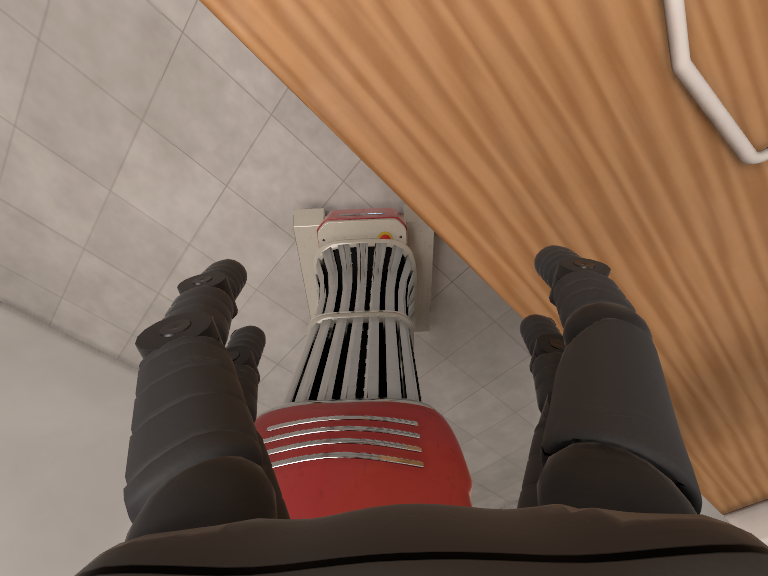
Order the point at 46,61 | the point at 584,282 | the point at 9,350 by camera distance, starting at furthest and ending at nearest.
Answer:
the point at 9,350 → the point at 46,61 → the point at 584,282

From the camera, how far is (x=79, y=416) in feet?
3.719

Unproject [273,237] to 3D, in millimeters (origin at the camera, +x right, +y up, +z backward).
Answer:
(-436, 199, -1085)

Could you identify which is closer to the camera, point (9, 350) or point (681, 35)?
point (681, 35)

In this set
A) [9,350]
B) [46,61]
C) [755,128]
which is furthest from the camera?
[9,350]

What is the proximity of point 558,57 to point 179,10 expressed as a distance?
1.075m

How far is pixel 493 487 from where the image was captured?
1.925 meters

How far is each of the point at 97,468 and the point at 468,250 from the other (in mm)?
1610

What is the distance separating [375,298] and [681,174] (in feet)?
1.830

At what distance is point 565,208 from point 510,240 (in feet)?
0.220

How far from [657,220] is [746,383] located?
378mm

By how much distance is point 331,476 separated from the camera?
30.2cm

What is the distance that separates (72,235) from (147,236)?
288 mm

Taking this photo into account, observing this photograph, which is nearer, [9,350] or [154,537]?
[154,537]

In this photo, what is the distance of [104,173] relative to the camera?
3.187 ft

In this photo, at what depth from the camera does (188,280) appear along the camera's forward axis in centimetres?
10.3

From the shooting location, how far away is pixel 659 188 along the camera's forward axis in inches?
12.06

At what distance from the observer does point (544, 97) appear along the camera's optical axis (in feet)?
0.874

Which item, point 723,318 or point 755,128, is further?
point 723,318

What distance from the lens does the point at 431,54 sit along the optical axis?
0.821 feet

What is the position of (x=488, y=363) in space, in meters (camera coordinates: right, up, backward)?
(0.531, -0.384, -1.398)

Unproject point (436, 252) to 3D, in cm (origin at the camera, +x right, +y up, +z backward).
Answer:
(21.4, 14.5, -112.1)

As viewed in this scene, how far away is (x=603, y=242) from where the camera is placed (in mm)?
334
